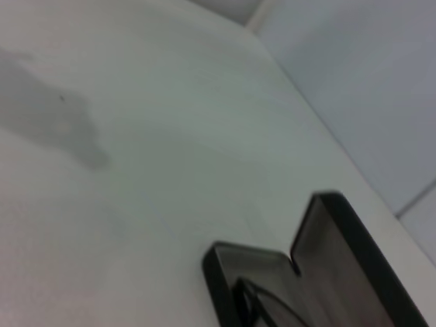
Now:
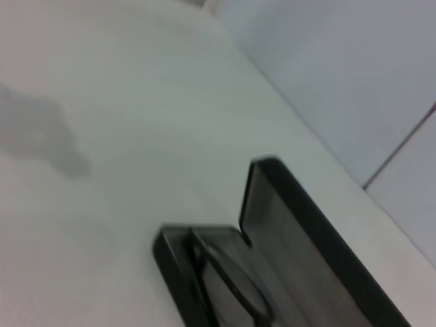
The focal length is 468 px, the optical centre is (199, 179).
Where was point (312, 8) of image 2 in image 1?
[357, 34]
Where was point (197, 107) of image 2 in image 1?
[239, 123]
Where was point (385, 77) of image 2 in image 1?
[428, 108]
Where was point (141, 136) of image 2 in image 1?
[187, 149]
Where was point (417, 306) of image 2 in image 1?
out of view
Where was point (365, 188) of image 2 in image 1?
[398, 217]
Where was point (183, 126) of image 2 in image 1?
[226, 142]
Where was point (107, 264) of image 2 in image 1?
[155, 274]
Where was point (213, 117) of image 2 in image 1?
[254, 135]
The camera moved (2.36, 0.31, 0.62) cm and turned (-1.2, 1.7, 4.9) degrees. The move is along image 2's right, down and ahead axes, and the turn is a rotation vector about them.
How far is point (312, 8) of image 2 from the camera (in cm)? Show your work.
Same point in image 1: (357, 34)
Lens distortion: small
Without the rotation = (357, 34) rotated by (1.2, -1.7, -4.9) degrees = (329, 12)
Disparity in x = 329 - 312 = 17 px
Pixels from centre = 329 - 199 = 130 px
Depth = (focal length * move right - pixels from centre * move ahead) / disparity = (468 * 2.36 - 130 * 0.62) / 17 = (1104.48 - 80.6) / 17 = 1023.88 / 17 = 60.2 cm
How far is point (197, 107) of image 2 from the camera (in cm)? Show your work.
Same point in image 1: (239, 123)
Lens distortion: small
Without the rotation = (239, 123) rotated by (1.2, -1.7, -4.9) degrees = (220, 111)
Disparity in x = 220 - 197 = 23 px
Pixels from centre = 220 - 199 = 21 px
Depth = (focal length * move right - pixels from centre * move ahead) / disparity = (468 * 2.36 - 21 * 0.62) / 23 = (1104.48 - 13.02) / 23 = 1091.46 / 23 = 47.5 cm
